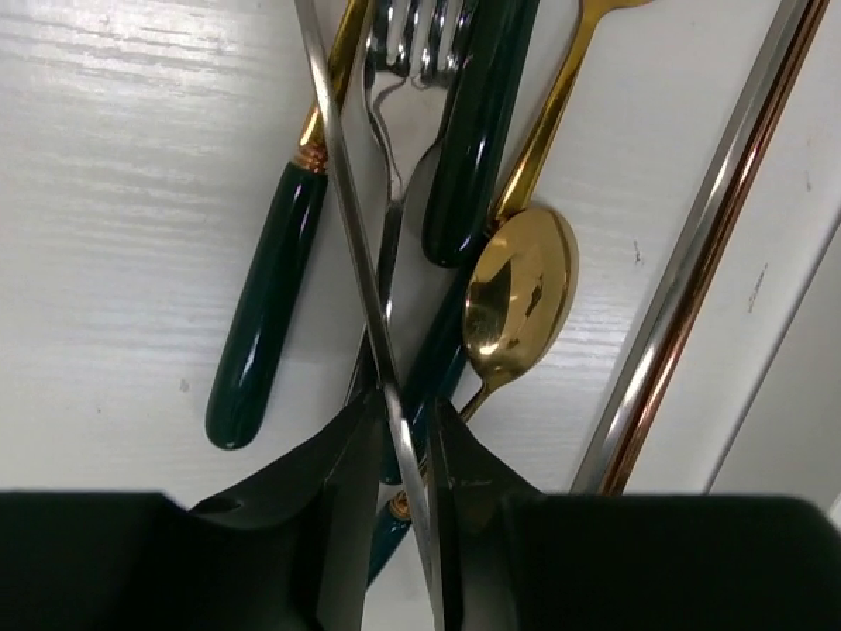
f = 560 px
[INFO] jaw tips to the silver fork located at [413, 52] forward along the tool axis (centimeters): 4.2
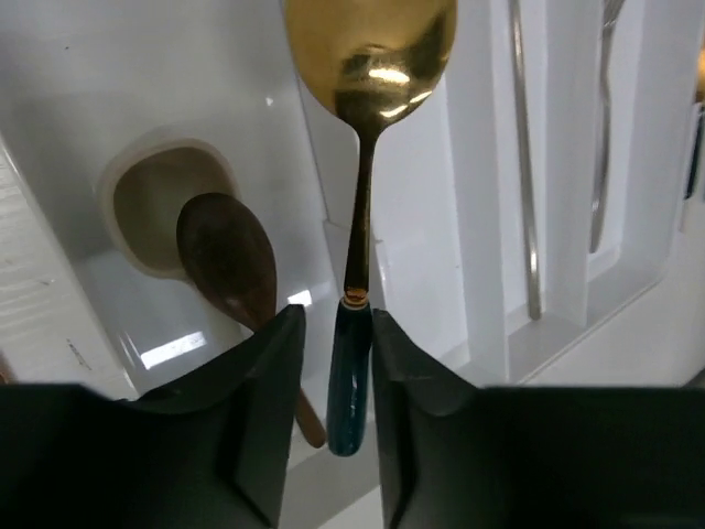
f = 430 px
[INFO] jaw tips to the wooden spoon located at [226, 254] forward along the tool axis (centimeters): 1.3
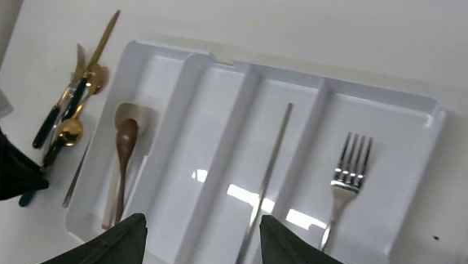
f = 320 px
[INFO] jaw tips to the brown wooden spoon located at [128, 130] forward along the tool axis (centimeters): 23.0
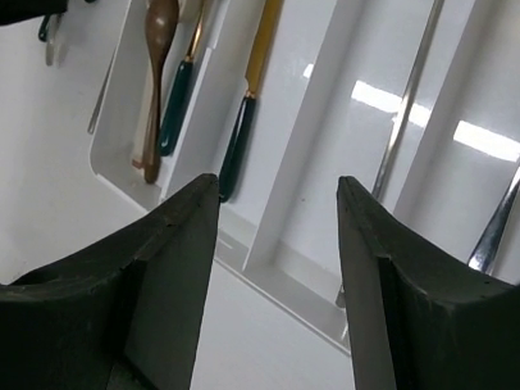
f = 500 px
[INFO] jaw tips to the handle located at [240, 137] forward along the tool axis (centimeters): 14.8
